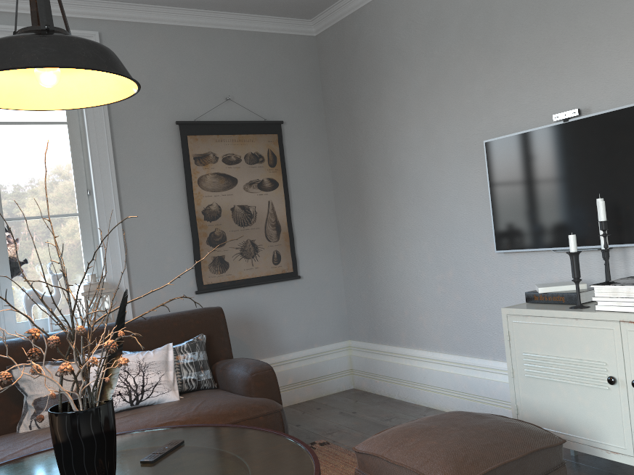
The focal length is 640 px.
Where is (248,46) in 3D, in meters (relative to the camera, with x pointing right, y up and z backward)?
(-0.48, 1.34, -4.55)

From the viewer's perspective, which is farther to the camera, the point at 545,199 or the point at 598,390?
the point at 545,199

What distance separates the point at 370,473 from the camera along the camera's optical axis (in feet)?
7.35

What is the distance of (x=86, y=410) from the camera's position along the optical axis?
179cm

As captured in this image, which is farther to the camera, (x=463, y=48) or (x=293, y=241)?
(x=293, y=241)

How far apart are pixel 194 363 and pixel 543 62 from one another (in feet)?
7.62

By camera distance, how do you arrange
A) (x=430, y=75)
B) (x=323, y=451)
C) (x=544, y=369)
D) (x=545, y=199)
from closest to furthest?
(x=544, y=369)
(x=545, y=199)
(x=323, y=451)
(x=430, y=75)

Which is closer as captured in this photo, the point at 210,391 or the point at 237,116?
the point at 210,391

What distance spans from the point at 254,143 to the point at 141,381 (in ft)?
6.50

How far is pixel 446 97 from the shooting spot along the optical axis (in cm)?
373

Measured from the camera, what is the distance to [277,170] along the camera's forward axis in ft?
15.0

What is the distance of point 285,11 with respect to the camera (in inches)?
177

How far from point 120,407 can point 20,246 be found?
1.31 meters

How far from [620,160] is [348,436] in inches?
81.2

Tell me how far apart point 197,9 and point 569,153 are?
2582mm

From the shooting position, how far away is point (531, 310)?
269 cm

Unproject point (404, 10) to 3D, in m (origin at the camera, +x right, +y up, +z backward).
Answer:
(0.53, 1.39, -3.97)

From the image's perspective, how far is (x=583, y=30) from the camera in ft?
9.64

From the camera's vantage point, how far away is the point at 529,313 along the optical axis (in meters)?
2.70

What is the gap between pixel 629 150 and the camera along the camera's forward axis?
9.07 feet

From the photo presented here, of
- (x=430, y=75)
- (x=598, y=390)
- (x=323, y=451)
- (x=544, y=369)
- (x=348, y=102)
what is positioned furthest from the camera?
(x=348, y=102)

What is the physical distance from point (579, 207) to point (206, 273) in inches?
93.0

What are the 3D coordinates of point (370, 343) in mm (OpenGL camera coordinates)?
(386, -761, -4606)
